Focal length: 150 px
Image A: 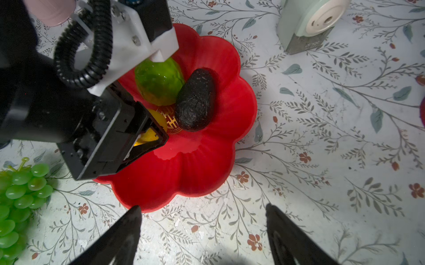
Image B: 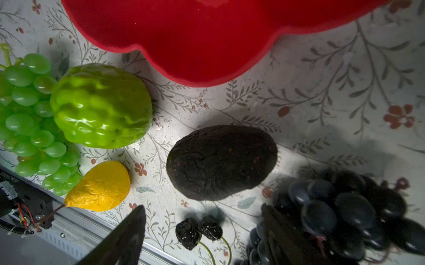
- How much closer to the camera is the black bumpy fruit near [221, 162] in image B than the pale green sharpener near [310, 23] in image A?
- 0.086 m
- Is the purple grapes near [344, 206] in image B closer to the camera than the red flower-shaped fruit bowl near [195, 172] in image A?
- yes
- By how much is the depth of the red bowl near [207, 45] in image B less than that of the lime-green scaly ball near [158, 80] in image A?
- 0.086 m
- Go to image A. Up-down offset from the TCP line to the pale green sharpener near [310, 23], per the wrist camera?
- up: 0.116 m
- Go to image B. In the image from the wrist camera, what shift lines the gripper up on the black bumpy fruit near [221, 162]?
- right: 0.013 m, up: 0.020 m
